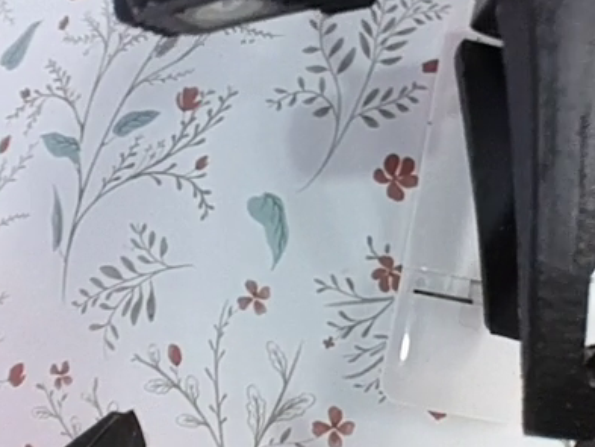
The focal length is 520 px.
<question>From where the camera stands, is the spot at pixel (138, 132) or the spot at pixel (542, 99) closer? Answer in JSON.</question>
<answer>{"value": "spot at pixel (542, 99)"}</answer>
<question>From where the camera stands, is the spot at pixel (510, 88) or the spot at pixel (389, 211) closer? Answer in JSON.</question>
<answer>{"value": "spot at pixel (510, 88)"}</answer>
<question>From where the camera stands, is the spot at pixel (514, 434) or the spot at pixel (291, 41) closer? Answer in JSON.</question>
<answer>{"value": "spot at pixel (514, 434)"}</answer>
